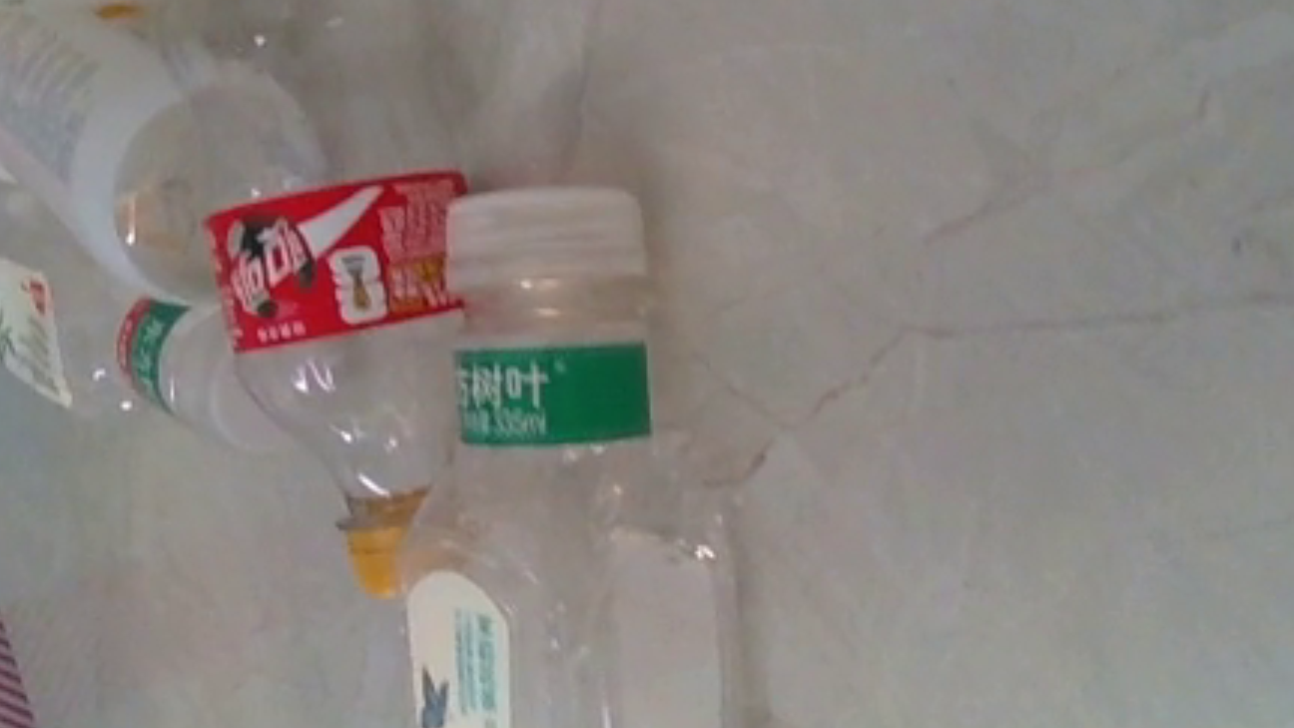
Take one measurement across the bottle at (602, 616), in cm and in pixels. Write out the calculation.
Actual size ~ 6.9 cm
Endpoints: (407, 630), (733, 607)
Size in pixels = sqrt((733 - 407)**2 + (630 - 607)**2) = 327 px
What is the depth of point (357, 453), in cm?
26.7
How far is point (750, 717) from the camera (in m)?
0.254
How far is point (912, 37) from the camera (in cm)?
19.2
